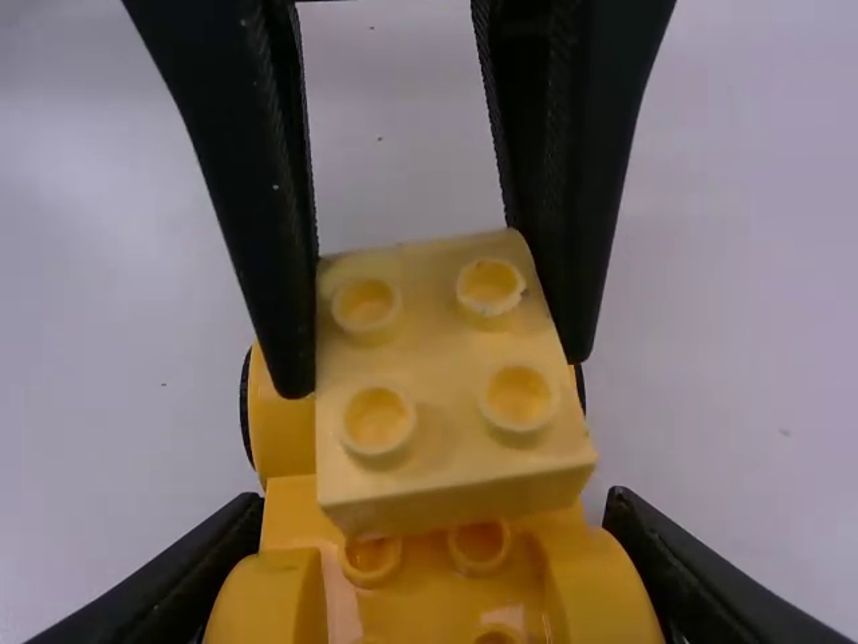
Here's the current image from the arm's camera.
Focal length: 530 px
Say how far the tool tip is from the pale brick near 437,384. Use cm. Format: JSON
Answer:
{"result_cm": 3.7}
